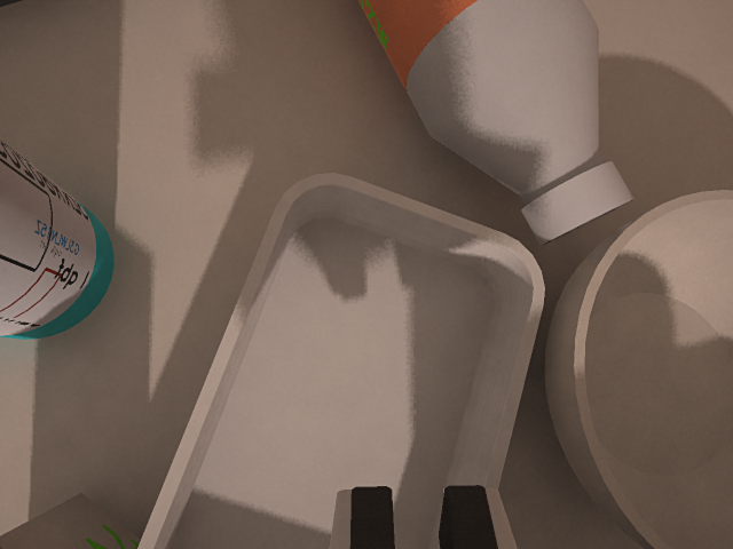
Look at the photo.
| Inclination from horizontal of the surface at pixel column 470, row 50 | 43° |
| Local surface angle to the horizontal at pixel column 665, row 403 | 0° |
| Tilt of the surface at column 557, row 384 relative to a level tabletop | 84° |
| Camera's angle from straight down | 14° |
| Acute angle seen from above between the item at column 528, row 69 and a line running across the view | 64° |
